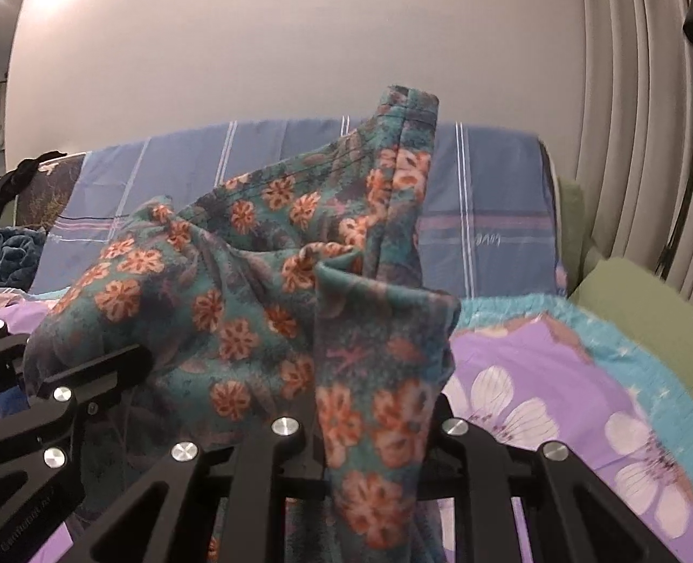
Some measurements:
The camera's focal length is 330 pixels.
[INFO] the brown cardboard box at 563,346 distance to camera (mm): not in the image
[INFO] depth of point 609,102 (mm): 709
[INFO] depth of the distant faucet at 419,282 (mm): distant faucet not visible
[INFO] measured depth of the bed at 556,369 (mm): 412
